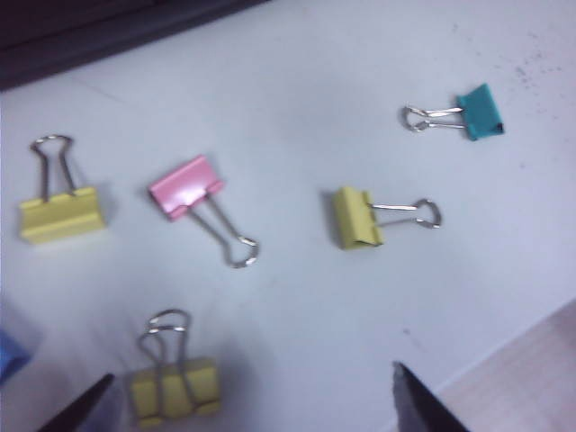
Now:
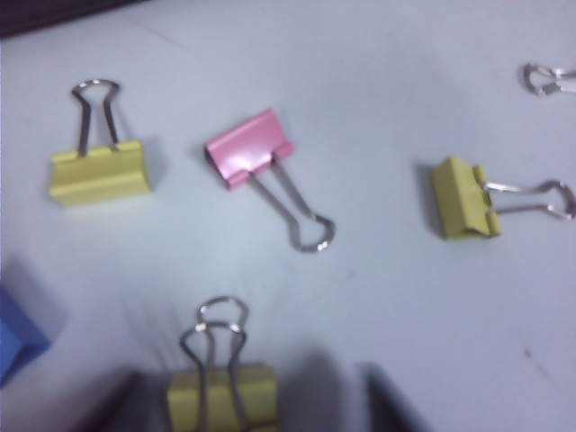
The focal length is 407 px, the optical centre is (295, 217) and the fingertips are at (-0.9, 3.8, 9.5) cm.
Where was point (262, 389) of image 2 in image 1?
[205, 374]
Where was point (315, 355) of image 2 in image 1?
[246, 347]
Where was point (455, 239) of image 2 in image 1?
[351, 249]
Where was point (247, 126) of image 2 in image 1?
[183, 170]
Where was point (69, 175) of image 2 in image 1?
[36, 219]
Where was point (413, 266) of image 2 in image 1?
[320, 272]
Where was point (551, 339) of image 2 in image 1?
[423, 320]
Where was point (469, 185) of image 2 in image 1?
[359, 207]
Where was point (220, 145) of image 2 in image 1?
[161, 186]
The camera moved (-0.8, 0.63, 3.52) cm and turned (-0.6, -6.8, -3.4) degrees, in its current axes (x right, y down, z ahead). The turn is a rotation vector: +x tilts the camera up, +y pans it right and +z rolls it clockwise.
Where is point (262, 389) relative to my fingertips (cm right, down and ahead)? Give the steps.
Match in image 1: (205, 374)
Lens distortion: small
Corrected for the turn = (205, 374) rotated by (0.6, 6.8, 3.4) degrees = (246, 362)
Parallax in y = 362 - 389 = -27 px
Pixels from centre = 362 - 217 = 145 px
Depth = (focal length * move down - pixels from centre * move ahead) / parallax = (407 * 0.63 - 145 * 3.52) / (-27) = (256.41 - 510.4) / (-27) = -253.99 / (-27) = 9.4 cm
Right of the camera = (x - centre x) * depth / focal length = (262 - 295) * 9.4 / 407 = -0.8 cm
Down from the camera = (y - centre y) * depth / focal length = (389 - 217) * 9.4 / 407 = 4.0 cm
Offset = (right, down, depth) - fingertips = (-0.8, 4.0, 9.4) - (-0.9, 3.8, 9.5) = (0.1, 0.2, -0.1) cm
Is that point where the fingertips would close? yes
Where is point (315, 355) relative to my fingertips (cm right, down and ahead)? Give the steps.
Match in image 1: (246, 347)
Lens distortion: small
Corrected for the turn = (246, 347) rotated by (0.6, 6.8, 3.4) degrees = (287, 340)
Parallax in x = 287 - 315 = -28 px
Pixels from centre = 287 - 295 = -8 px
Depth = (focal length * move right - pixels from centre * move ahead) / parallax = (407 * (-0.8) - (-8) * 3.52) / (-28) = (-325.6 - (-28.16)) / (-28) = -297.44 / (-28) = 10.6 cm
Right of the camera = (x - centre x) * depth / focal length = (315 - 295) * 10.6 / 407 = 0.5 cm
Down from the camera = (y - centre y) * depth / focal length = (355 - 217) * 10.6 / 407 = 3.6 cm
Offset = (right, down, depth) - fingertips = (0.5, 3.6, 10.6) - (-0.9, 3.8, 9.5) = (1.4, -0.2, 1.1) cm
Is that point where the fingertips would close? maybe
